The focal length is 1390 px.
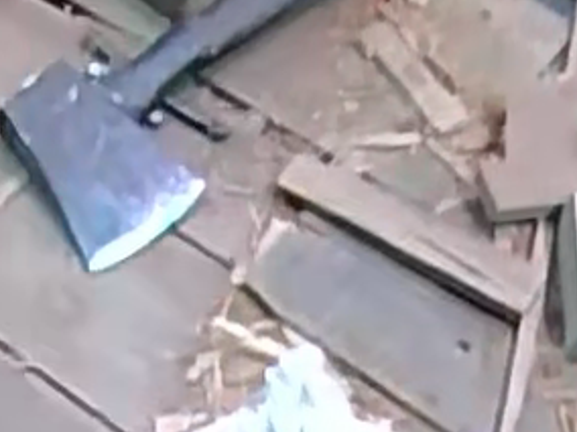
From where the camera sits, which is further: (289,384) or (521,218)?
(521,218)

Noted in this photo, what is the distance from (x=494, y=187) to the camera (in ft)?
2.543

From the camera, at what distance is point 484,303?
734 millimetres

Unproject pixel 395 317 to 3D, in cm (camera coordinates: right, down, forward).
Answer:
(5.6, 5.3, 73.0)

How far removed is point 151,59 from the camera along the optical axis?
2.543ft

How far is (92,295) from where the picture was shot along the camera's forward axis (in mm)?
727

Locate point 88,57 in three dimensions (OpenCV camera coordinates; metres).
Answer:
(-0.116, -0.092, 0.800)

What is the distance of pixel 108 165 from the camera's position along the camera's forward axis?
73.9cm

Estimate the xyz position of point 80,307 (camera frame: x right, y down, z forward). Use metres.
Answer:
(-0.109, 0.048, 0.720)

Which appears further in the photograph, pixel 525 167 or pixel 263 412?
pixel 525 167

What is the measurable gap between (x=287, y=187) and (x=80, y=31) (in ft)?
0.528

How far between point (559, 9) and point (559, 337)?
0.259 m

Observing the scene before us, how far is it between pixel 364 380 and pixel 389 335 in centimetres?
2.9

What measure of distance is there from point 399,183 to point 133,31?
0.178 meters

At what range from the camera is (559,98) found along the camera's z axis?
31.31 inches

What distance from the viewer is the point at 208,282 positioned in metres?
0.733

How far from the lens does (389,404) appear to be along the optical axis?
703 millimetres

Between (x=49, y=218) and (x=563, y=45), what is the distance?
338mm

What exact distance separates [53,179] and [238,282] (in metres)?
0.113

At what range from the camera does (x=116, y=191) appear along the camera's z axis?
73.9 cm
